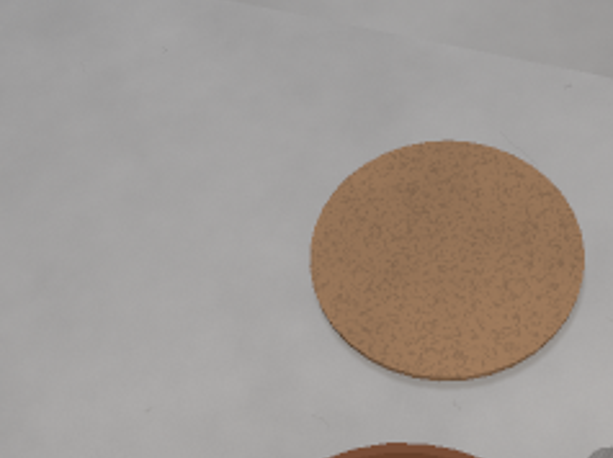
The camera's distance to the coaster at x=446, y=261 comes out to 27.9cm.
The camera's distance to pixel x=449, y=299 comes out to 27.0cm.
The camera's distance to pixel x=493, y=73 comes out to 32.9cm.
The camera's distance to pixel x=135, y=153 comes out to 33.5cm.
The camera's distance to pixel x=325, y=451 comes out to 25.2cm.
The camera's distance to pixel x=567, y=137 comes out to 30.5cm.
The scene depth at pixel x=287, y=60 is 35.1cm.
